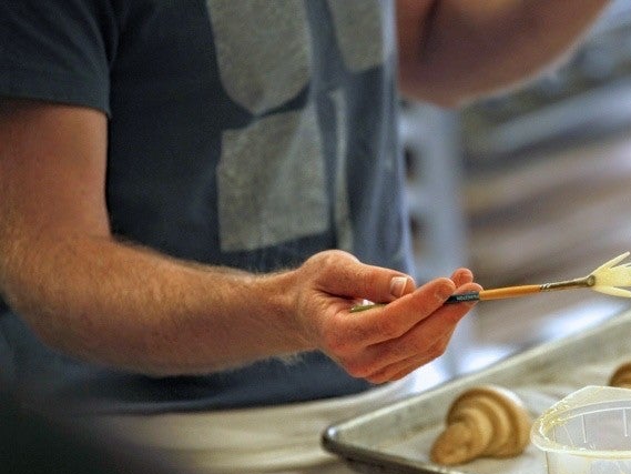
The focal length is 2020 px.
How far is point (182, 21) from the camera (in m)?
1.651
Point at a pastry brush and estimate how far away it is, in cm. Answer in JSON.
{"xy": [594, 281], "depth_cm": 139.4}
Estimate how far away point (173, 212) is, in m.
1.692
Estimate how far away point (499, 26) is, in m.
1.974
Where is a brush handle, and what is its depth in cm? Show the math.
Position in the image: (475, 295)
Opposite edges: (350, 311), (543, 289)
Apparent span = sqrt((543 - 350)^2 + (311 - 289)^2) = 194 px
Real span: about 13.3 cm
Distance from the camera = focal length * real span / apparent span = 2020 * 13.3 / 194 = 138.5 cm
